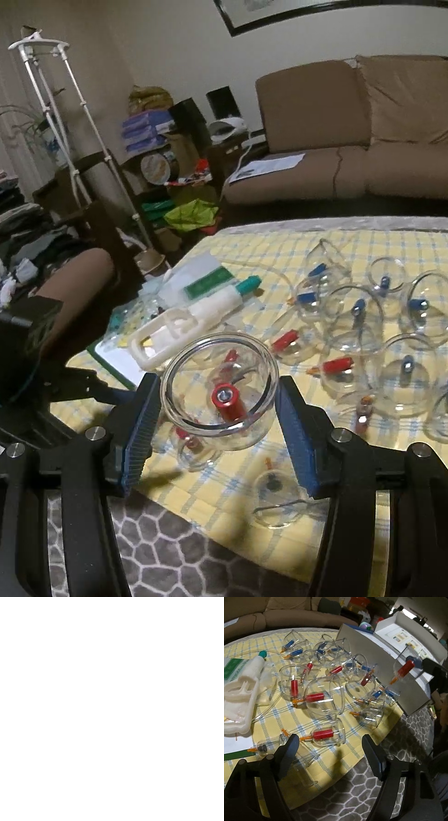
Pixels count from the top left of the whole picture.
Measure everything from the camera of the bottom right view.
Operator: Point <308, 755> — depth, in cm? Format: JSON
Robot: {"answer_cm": 15.0}
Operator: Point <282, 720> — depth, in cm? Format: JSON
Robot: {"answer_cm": 16.4}
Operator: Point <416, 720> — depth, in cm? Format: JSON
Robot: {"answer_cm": 32.4}
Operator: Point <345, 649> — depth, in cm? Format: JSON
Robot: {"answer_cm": 38.0}
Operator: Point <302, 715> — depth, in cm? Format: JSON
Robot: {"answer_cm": 18.4}
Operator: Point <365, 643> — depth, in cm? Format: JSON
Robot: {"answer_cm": 30.9}
